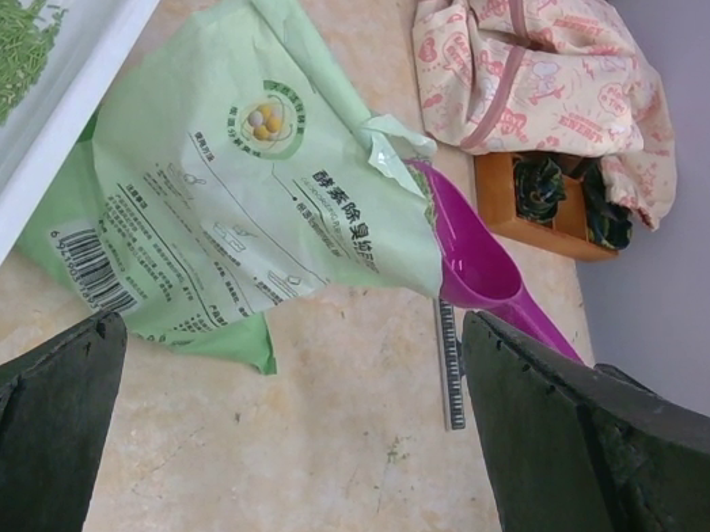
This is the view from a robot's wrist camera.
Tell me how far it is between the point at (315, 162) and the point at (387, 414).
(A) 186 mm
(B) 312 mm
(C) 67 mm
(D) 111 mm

B

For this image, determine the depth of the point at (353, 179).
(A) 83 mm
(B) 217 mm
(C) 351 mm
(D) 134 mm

C

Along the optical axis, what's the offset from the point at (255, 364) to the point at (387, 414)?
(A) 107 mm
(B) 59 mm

A

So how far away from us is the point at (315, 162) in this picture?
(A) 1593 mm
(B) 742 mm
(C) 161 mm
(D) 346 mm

D

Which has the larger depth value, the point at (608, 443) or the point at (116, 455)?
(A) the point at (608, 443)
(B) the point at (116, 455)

B

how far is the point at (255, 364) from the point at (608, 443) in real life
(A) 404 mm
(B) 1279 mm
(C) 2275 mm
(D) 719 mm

A

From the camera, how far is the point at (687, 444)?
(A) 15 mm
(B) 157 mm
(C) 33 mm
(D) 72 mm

D

